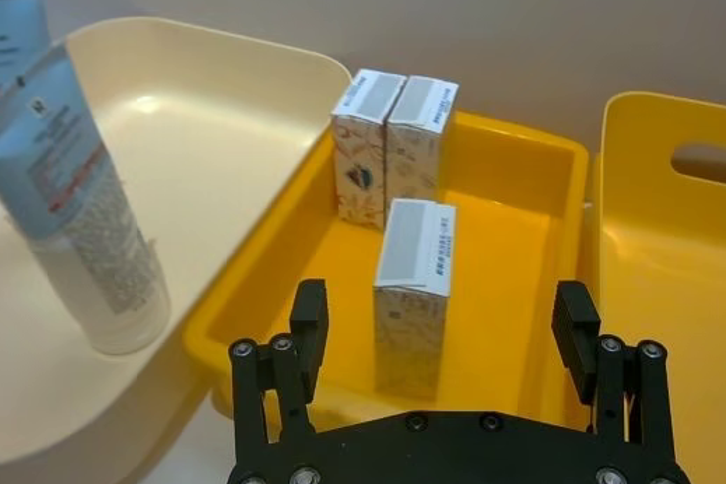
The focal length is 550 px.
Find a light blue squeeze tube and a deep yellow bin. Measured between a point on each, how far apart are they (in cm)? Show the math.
Light blue squeeze tube: at (37, 147), depth: about 23.5 cm
Deep yellow bin: at (515, 178), depth: about 42.4 cm
Gap across the image: about 24.3 cm
Depth gap = 42.4 - 23.5 = 18.9 cm
Total distance = sqrt(gap across the image^2 + depth gap^2) = sqrt(24.3^2 + 18.9^2) = 30.8 cm
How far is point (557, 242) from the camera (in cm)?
36.8
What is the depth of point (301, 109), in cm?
48.5
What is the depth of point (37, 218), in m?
0.242
